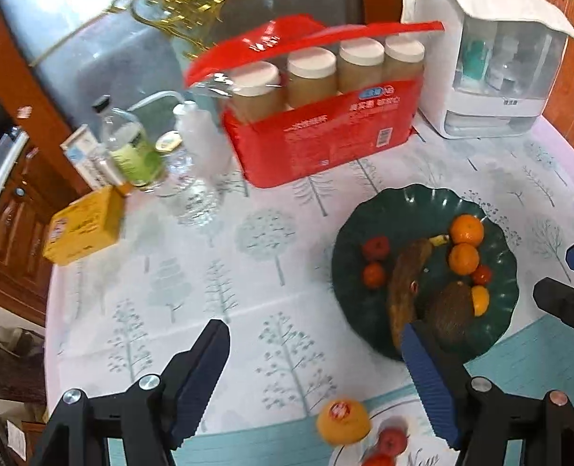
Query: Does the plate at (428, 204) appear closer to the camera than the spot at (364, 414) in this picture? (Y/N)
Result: N
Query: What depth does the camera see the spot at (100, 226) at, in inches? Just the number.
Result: 16.6
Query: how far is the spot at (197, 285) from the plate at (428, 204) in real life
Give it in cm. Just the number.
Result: 33.7
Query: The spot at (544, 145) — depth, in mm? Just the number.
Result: 407
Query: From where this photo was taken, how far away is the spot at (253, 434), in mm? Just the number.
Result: 272
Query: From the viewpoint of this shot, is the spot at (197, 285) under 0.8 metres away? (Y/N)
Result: Y
